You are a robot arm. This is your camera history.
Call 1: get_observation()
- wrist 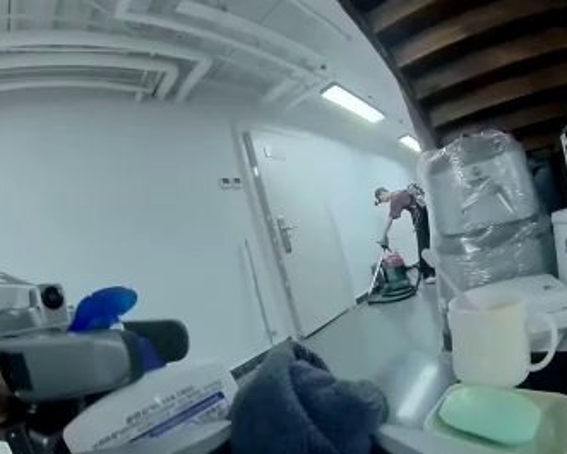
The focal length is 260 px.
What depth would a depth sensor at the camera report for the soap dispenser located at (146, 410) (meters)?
0.09 m

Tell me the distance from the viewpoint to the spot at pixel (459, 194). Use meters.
1.05 m

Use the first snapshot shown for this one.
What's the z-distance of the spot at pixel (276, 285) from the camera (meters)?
2.17 m

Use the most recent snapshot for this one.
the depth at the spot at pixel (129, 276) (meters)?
1.50 m

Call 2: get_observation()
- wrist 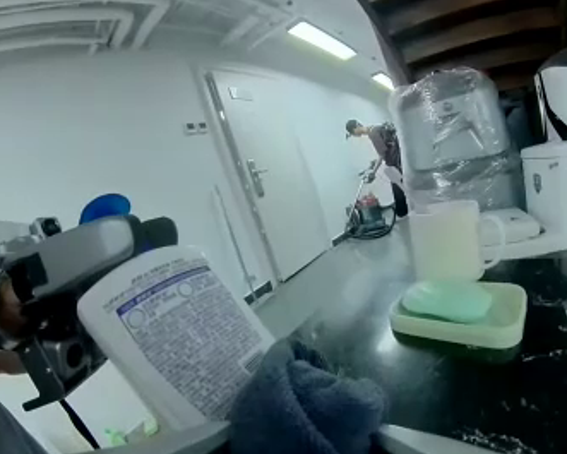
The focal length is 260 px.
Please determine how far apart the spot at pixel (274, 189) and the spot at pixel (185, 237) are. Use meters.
0.99 m

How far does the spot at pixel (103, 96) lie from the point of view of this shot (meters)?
1.59 m

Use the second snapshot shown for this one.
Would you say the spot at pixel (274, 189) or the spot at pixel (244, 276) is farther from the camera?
the spot at pixel (274, 189)

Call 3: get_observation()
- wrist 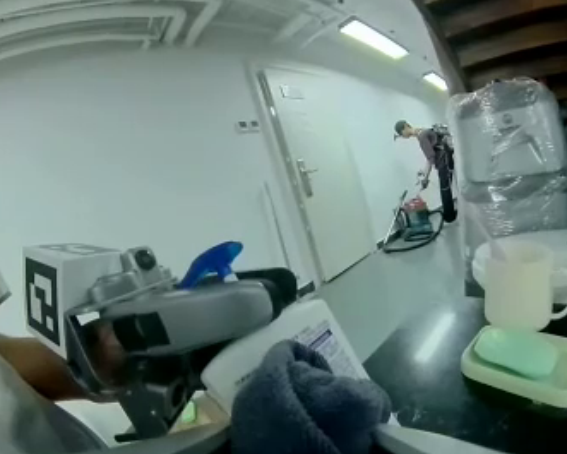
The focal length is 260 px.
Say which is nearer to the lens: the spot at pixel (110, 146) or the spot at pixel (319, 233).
the spot at pixel (110, 146)

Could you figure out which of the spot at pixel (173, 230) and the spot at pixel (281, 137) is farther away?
the spot at pixel (281, 137)

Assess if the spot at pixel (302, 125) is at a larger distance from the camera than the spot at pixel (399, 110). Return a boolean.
false

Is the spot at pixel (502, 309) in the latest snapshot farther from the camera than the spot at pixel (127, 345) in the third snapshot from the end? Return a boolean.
true

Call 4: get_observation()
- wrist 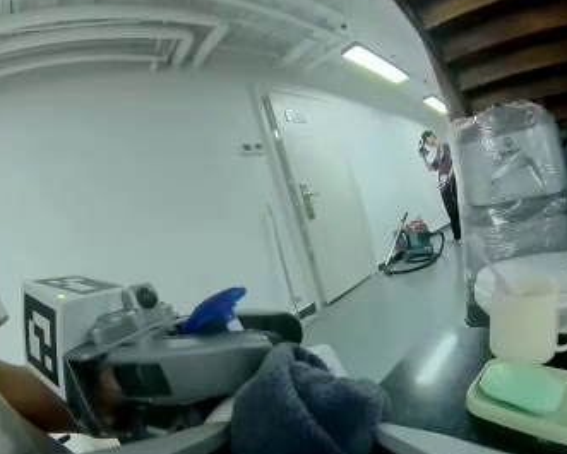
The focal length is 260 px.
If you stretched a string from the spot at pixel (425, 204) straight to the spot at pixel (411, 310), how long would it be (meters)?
2.71 m

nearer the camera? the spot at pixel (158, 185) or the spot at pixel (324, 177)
the spot at pixel (158, 185)

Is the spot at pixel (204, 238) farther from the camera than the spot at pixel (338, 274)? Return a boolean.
false

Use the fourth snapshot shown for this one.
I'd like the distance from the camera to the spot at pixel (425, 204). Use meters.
3.89 m

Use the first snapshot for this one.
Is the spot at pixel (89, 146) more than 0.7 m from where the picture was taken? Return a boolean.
true

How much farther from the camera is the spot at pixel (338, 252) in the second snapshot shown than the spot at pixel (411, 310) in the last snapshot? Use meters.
1.07 m

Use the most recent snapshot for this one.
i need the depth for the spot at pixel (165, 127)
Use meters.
1.78 m

